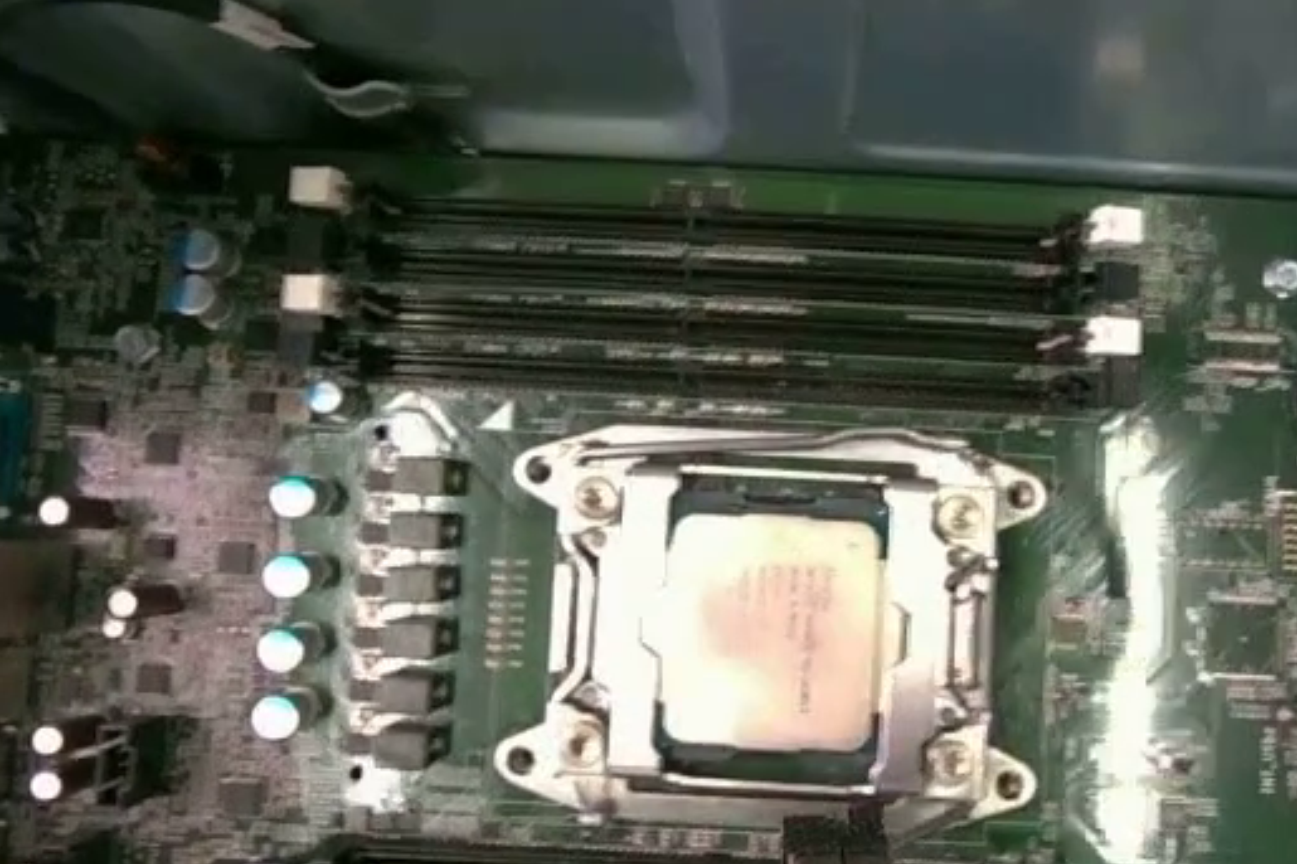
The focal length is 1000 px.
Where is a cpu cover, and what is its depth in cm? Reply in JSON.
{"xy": [948, 605], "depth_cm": 18.9}
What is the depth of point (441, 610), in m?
0.19
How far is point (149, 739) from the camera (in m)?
0.19
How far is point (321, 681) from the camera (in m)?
0.19
